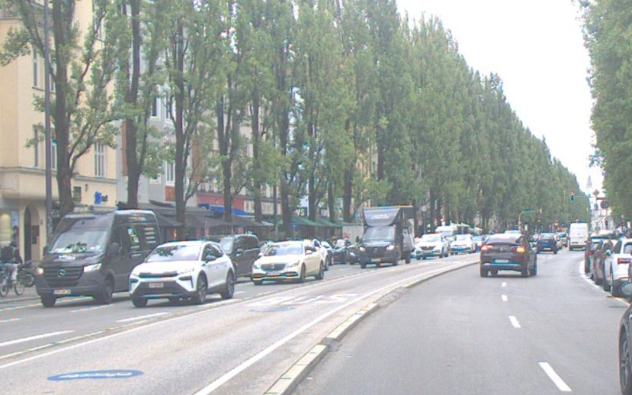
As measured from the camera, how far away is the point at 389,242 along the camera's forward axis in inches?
2598

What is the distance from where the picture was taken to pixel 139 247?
38.3 meters

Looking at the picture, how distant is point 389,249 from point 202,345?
48.8m

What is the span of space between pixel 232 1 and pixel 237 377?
6352cm

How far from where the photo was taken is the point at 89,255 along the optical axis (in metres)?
35.9

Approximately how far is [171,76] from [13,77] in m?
10.1

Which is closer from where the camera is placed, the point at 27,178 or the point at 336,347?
the point at 336,347

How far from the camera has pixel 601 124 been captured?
73.8 meters

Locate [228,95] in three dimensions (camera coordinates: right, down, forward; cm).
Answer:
(-533, -593, 7646)

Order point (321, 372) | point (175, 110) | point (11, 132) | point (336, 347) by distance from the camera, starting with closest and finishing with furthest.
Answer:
point (321, 372)
point (336, 347)
point (11, 132)
point (175, 110)

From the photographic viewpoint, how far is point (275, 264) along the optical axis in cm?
4592

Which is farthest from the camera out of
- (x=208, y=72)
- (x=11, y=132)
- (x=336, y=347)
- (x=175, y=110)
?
(x=175, y=110)

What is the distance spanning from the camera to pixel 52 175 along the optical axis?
51184 millimetres

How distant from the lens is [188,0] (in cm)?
6484

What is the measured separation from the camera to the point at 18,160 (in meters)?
59.8

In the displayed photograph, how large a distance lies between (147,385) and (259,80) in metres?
61.1

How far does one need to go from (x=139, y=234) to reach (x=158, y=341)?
66.8ft

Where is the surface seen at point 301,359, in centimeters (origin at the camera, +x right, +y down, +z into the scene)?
(-16, 181, 1446)

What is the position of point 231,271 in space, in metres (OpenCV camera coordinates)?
(-2.39, 2.02, 35.41)

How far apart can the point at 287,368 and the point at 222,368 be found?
3.12 feet

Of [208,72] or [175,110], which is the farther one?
[175,110]

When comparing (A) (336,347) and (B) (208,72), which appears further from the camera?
(B) (208,72)

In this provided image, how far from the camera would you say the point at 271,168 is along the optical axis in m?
74.2
